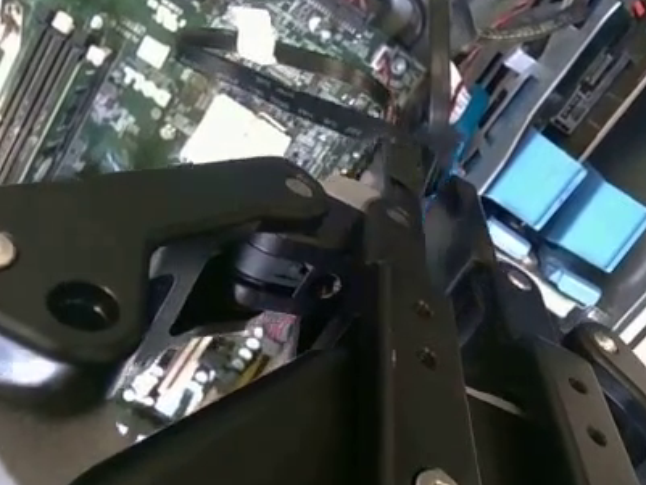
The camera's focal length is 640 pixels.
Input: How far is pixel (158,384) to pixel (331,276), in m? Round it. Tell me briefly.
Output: My estimate is 0.32 m.
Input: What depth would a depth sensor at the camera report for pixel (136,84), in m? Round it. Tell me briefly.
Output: It's about 0.34 m away.
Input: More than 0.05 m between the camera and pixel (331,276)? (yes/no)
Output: Yes
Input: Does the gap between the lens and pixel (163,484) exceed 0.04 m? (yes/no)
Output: Yes
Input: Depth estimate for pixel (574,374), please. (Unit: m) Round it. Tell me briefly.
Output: Pixel (574,374) sits about 0.09 m away.
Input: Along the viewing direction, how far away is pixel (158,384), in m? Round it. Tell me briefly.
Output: Roughly 0.40 m.
